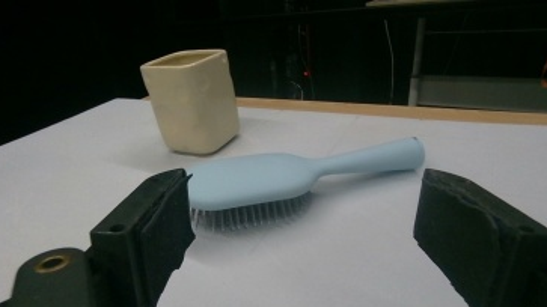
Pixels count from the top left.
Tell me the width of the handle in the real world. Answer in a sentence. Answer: The real-world width of the handle is close to 2.3 cm.
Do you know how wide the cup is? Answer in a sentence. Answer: To fit around the cup, the fingers should spread 9.6 cm.
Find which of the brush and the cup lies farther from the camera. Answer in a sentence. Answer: Comparing the cup and the brush, the more distant object is the cup.
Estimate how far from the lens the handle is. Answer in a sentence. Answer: The distance between the lens and the handle is 29.6 cm.
